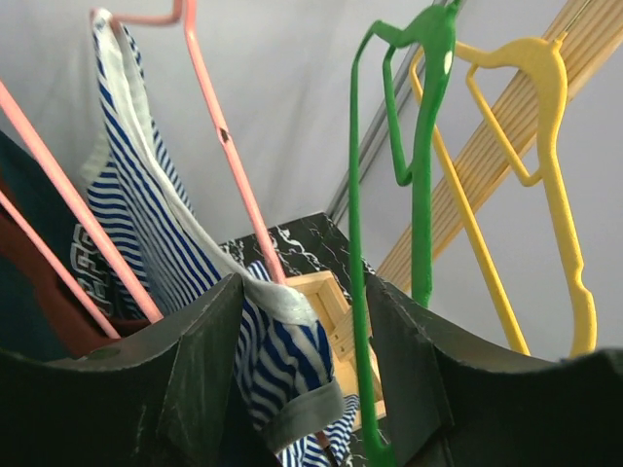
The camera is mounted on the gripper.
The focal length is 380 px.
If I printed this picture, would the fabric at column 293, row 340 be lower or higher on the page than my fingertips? Lower.
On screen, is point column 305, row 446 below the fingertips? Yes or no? Yes.
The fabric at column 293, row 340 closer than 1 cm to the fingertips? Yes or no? No.
